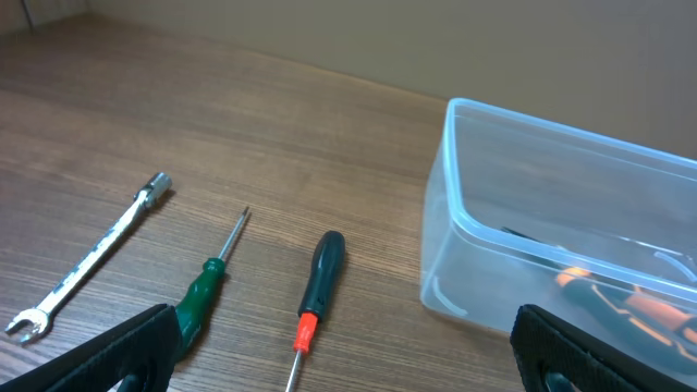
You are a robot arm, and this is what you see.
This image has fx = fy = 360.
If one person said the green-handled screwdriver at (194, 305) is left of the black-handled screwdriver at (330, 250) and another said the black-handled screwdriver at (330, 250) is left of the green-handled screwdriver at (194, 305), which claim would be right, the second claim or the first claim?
the first claim

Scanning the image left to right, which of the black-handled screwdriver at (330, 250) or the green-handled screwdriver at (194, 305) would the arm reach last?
the black-handled screwdriver

